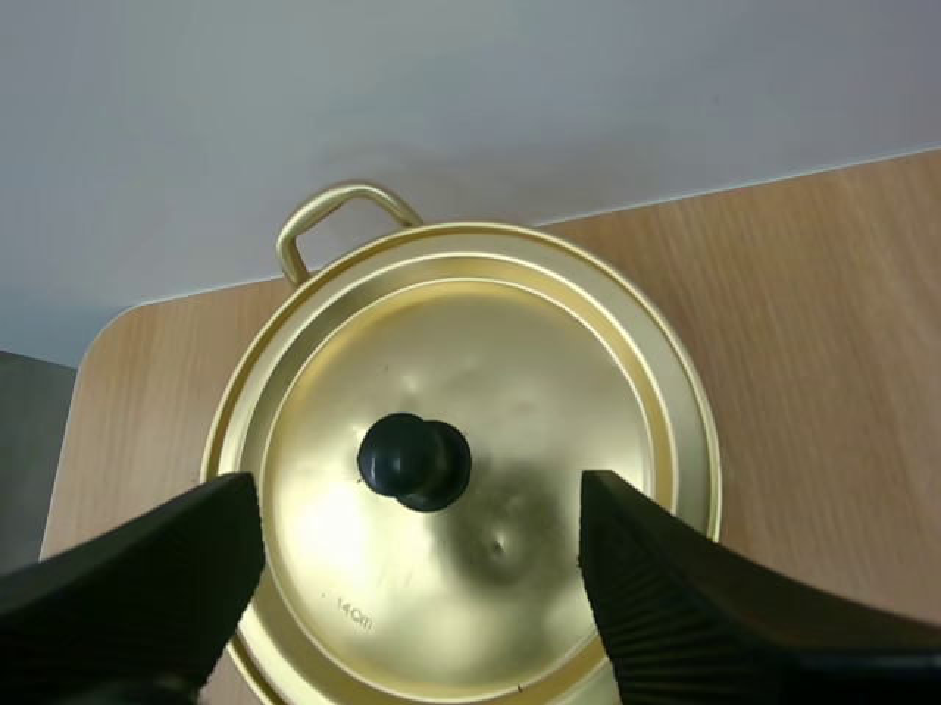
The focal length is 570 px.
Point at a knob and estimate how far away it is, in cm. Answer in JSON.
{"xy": [416, 458], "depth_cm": 15.4}
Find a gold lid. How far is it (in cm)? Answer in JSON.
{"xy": [500, 381], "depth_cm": 18.5}
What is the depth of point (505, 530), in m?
0.168
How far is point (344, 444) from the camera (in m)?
0.194
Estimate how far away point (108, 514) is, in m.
0.315
